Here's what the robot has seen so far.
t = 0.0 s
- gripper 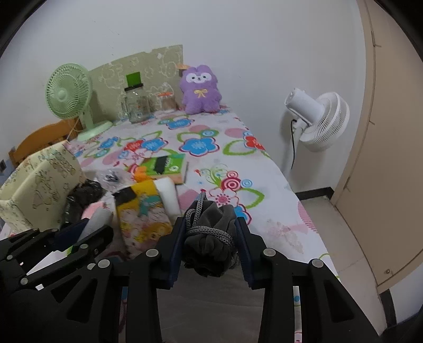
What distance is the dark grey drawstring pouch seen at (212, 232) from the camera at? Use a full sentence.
The camera sees the dark grey drawstring pouch seen at (212, 232) at a depth of 10.0 cm.
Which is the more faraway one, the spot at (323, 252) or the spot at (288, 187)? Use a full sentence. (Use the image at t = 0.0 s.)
Given the spot at (323, 252) and the spot at (288, 187), the farther one from the lens is the spot at (288, 187).
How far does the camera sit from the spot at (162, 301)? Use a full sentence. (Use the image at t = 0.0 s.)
Seen from the camera, the spot at (162, 301) lies at a depth of 11.0 cm.
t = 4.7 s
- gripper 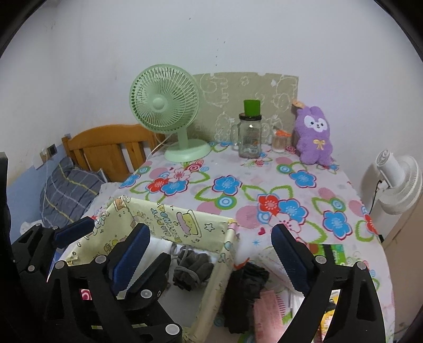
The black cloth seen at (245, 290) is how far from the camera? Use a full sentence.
Seen from the camera, the black cloth seen at (245, 290) lies at a depth of 17.4 cm.
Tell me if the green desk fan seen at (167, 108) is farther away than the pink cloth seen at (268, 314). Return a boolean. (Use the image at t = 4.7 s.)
true
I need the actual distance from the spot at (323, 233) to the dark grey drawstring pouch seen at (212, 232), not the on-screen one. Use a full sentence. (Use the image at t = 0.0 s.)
The estimated distance from the dark grey drawstring pouch seen at (212, 232) to the spot at (323, 233) is 115.2 cm.
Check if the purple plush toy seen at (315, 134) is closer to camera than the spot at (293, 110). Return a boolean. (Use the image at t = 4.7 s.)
true
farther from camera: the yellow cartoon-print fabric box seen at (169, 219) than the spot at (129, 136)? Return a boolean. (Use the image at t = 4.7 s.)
false
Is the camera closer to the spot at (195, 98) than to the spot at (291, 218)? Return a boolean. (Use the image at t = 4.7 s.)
false
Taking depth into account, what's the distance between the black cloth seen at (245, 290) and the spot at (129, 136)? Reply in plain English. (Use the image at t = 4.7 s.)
Straight-line distance, the black cloth seen at (245, 290) to the spot at (129, 136): 79.5 cm.
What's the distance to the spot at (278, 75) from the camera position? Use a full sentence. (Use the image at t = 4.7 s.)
The distance between the lens and the spot at (278, 75) is 46.2 cm.
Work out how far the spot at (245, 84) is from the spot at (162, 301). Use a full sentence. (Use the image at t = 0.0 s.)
distance from the spot at (245, 84) to the spot at (162, 301) is roughly 74.7 cm
